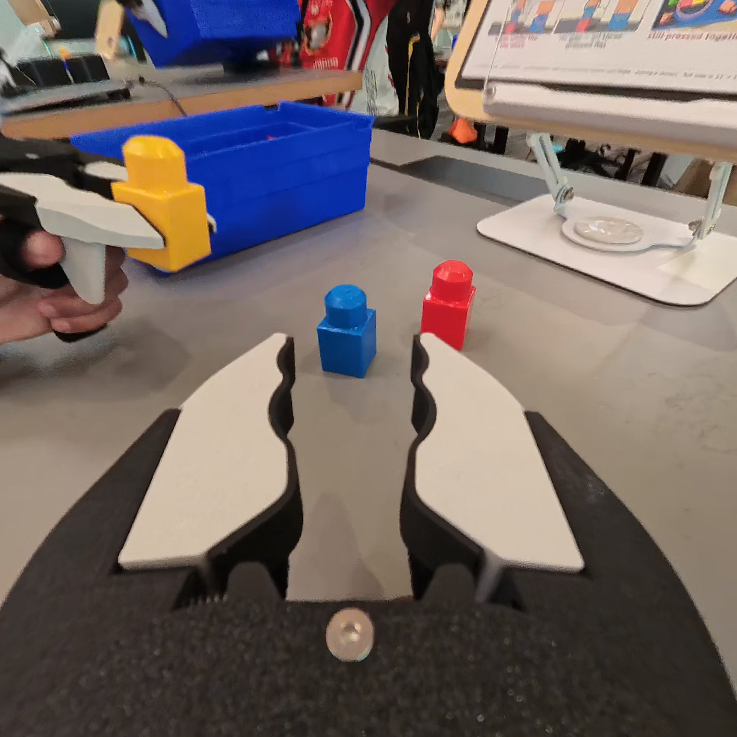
(1) Estimate the camera's range to the blue bin at pixel (291, 183). In inches, please.
Solution: Approx. 16.3 inches
(2) Depth of the yellow block at pixel (165, 208) from the viewer? In inches, please.
Solution: Approx. 7.3 inches
(3) Given 6 inches, is the grey table at pixel (642, 429) nearer the camera than that? Write 1 for yes and 0 for no.
Solution: 0
(4) I want to know how far the blue block at pixel (348, 334) is from the camera. In inches, please.
Solution: Approx. 9.7 inches
(5) How far back from the lens is the white stand at pixel (616, 249)? In inches, please.
Solution: Approx. 14.9 inches
(6) Is the gap between the camera and the red block at pixel (449, 306) smaller than 20 inches? Write 1 for yes and 0 for no.
Solution: 1
(7) How far from the camera would you say the spot at (694, 398) is? In inches, please.
Solution: Approx. 9.7 inches
